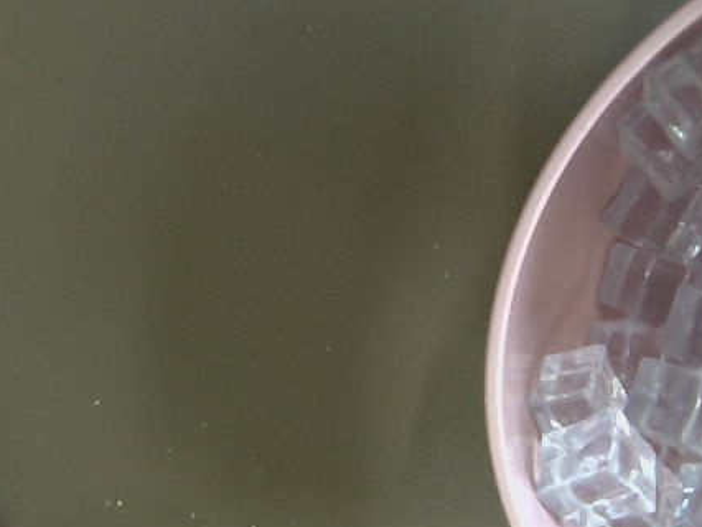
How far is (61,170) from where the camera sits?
0.899 ft

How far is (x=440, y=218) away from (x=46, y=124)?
141 mm

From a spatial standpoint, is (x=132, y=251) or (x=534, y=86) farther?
(x=132, y=251)

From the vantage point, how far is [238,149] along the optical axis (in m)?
0.266

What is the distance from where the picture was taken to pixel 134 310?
0.278 m

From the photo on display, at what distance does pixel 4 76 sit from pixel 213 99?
74 mm

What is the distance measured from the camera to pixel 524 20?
0.249 metres

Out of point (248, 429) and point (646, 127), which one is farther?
point (248, 429)

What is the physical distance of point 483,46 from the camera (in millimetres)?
252

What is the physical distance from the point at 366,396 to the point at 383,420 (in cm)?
1.1

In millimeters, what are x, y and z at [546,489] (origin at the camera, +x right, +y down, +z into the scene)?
(51, 59, 194)

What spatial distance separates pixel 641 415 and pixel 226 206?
15.2cm

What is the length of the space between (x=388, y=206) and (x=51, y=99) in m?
0.123

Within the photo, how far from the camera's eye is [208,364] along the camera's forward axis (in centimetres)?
27.8

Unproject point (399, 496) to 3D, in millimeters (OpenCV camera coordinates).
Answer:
(18, 86, 277)

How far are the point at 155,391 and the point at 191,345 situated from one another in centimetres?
2.3

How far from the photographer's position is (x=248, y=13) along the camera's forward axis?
25.9cm

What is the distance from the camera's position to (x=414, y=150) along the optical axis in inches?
10.20

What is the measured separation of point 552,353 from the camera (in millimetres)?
230

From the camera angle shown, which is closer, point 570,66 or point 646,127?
point 646,127

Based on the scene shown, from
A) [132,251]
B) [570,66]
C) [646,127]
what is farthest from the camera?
[132,251]

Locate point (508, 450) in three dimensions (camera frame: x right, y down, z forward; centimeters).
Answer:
(3.6, 4.3, 17.4)

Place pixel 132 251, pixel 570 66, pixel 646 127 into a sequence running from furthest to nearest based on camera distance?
pixel 132 251
pixel 570 66
pixel 646 127
